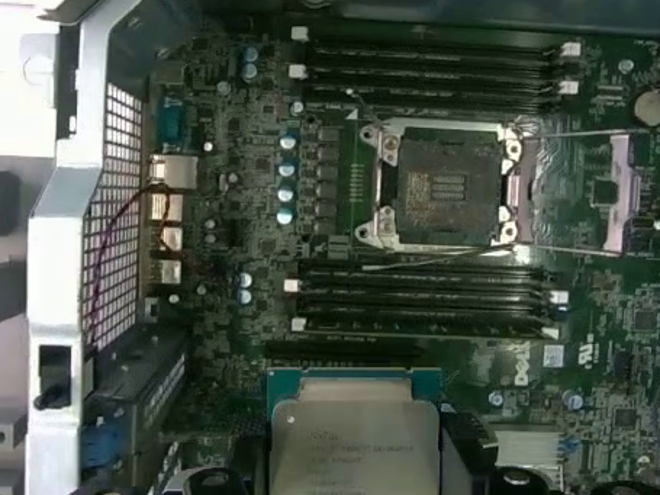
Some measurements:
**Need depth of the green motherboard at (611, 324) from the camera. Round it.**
approx. 34 centimeters

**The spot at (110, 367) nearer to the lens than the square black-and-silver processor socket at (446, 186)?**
yes

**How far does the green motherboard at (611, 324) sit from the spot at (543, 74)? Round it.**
approx. 15 centimeters

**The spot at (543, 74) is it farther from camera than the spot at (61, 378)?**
yes

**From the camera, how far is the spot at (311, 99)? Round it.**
approx. 32 centimeters

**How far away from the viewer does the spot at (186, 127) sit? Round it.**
approx. 32 centimeters

